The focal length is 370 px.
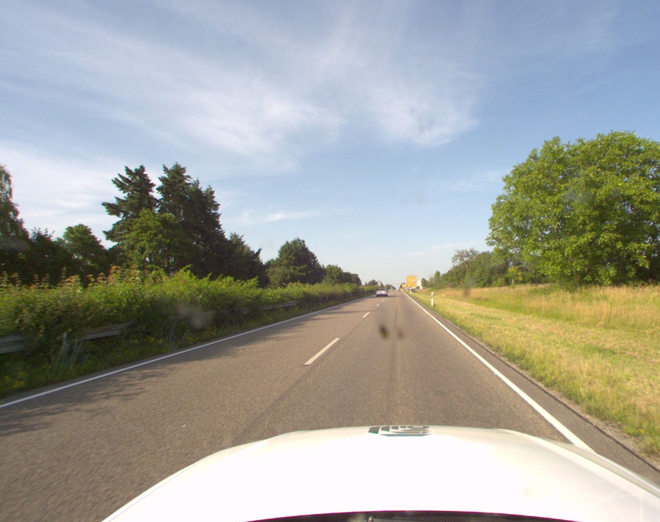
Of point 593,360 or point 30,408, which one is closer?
point 30,408

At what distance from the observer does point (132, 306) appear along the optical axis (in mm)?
10229

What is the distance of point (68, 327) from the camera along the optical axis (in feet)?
26.8

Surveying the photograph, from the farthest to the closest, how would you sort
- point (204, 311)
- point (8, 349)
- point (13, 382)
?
point (204, 311) → point (8, 349) → point (13, 382)

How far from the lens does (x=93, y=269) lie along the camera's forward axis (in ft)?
118

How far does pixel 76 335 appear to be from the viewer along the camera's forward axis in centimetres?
812

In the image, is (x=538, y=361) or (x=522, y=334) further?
(x=522, y=334)

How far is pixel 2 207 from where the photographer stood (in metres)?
29.5

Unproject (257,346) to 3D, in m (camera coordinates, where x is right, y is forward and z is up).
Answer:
(-1.90, 10.56, -2.33)

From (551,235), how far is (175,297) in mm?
21215

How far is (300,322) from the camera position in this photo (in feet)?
58.0

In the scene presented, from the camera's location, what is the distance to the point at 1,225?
29.3m

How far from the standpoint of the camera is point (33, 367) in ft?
24.6

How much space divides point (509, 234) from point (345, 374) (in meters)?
23.4

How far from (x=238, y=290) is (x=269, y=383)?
413 inches

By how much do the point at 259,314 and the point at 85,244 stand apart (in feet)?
82.9

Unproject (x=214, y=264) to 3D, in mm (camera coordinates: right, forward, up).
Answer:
(-15783, 56547, -724)

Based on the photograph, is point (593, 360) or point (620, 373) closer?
point (620, 373)

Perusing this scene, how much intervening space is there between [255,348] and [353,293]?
4429 centimetres

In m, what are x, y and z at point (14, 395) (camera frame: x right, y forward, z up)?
(-4.84, 6.66, -2.12)

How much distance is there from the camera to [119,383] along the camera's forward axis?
6.86m

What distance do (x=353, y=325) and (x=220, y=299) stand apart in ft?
17.2

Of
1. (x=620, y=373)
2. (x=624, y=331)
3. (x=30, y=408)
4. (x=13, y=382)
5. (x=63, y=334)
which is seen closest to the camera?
(x=620, y=373)
